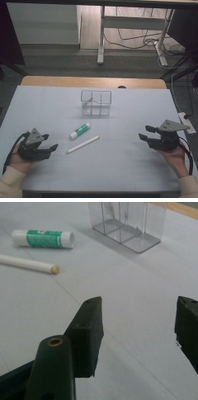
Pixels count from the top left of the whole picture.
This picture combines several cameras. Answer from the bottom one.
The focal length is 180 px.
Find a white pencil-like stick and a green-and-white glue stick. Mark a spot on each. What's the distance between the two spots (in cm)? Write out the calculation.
White pencil-like stick: at (14, 261), depth ≈ 25.8 cm
Green-and-white glue stick: at (44, 238), depth ≈ 28.0 cm
Difference across the image ≈ 5.3 cm
Depth difference = 28.0 - 25.8 = 2.2 cm
Total distance = √(difference across the image² + depth difference²) = √(5.3² + 2.2²) = 5.7 cm
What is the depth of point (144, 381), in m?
0.15
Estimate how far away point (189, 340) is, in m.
0.09
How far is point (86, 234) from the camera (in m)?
0.33
